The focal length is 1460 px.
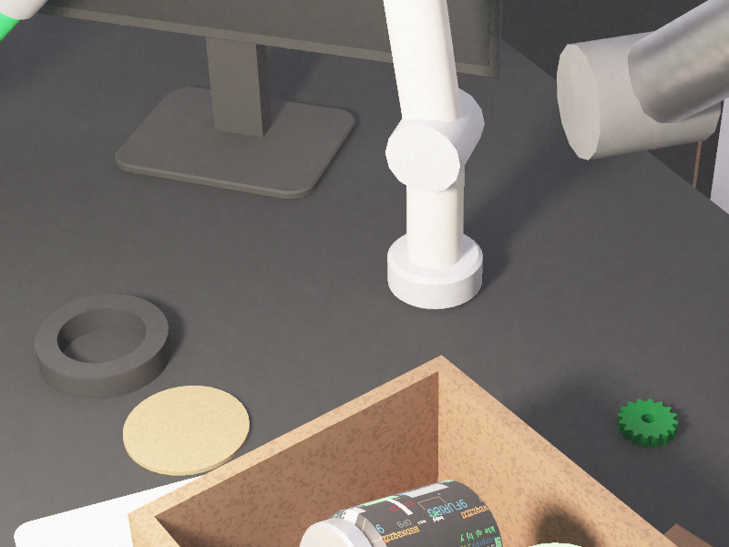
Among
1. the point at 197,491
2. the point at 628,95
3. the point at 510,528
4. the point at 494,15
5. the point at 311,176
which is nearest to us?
the point at 197,491

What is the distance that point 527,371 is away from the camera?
48.47 inches

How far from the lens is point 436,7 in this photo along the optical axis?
3.788 ft

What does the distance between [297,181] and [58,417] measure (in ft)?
1.250

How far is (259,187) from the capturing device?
57.15 inches

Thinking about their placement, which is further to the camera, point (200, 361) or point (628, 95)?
point (200, 361)

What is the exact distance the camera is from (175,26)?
1470 mm

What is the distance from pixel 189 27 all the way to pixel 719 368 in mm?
625

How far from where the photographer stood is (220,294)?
132.7cm

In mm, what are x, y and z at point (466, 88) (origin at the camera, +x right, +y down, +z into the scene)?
(113, -205, 1618)

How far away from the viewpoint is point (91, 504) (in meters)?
1.119

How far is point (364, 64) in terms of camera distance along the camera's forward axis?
1670 millimetres

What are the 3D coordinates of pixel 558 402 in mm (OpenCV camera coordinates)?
(159, 106, 1199)

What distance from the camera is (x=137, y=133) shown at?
1.540 m

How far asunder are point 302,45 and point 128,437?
0.460m

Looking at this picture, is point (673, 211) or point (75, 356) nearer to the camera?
point (75, 356)

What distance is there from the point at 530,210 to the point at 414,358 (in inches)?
9.93

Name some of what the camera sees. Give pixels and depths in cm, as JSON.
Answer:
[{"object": "coaster", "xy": [186, 430], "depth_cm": 117.7}, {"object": "monitor", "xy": [241, 107], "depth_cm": 151.4}]
